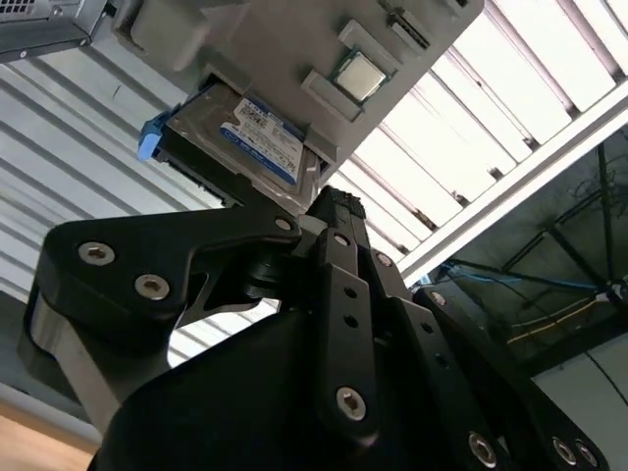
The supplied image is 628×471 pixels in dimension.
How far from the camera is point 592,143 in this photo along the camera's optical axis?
351mm

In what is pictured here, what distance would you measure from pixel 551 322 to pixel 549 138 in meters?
1.433

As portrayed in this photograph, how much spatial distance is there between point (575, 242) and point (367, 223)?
125.8cm

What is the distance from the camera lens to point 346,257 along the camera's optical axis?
115mm

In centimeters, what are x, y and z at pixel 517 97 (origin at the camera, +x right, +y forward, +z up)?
(17.8, 33.5, 11.8)

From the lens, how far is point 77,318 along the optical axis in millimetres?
69

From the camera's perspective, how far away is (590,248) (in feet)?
4.369

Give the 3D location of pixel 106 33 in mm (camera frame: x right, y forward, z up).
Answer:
(-172, 322, 167)

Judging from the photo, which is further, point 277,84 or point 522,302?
point 522,302

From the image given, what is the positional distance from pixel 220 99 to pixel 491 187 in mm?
267

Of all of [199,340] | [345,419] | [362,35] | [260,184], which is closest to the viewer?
[345,419]

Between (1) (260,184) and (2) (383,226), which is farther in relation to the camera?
(2) (383,226)

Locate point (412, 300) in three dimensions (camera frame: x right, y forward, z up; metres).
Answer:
(0.030, 0.118, -0.020)

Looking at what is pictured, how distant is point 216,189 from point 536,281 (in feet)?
4.168

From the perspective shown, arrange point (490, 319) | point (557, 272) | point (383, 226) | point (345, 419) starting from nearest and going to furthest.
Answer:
point (345, 419) → point (383, 226) → point (557, 272) → point (490, 319)

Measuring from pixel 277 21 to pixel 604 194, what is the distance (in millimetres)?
1360

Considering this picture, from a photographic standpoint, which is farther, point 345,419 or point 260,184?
point 260,184

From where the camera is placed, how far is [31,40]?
258mm

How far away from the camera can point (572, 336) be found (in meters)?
1.555

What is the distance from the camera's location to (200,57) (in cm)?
32.1

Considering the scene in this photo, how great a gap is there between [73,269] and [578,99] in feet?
1.308

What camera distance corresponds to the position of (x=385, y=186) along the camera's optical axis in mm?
385

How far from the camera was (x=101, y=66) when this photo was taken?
13.23 inches
